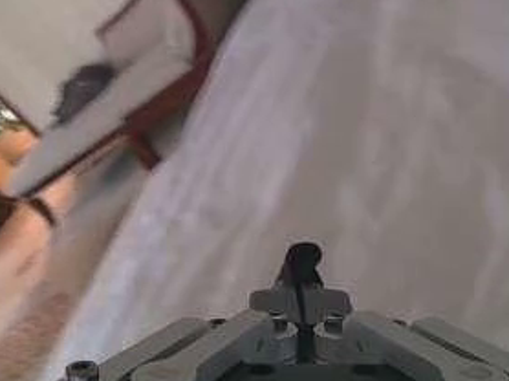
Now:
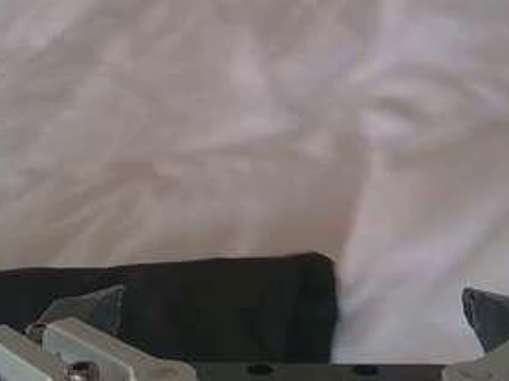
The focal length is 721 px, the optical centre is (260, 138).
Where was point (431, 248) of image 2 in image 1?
out of view
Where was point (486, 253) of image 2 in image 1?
out of view
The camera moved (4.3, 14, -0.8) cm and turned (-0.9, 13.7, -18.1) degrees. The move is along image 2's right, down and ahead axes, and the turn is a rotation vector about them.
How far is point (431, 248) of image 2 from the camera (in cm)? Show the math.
Same point in image 1: out of view, so can't triangulate
Depth ≈ 33.7 cm
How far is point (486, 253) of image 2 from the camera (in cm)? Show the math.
Same point in image 1: out of view, so can't triangulate
Depth ≈ 32.1 cm
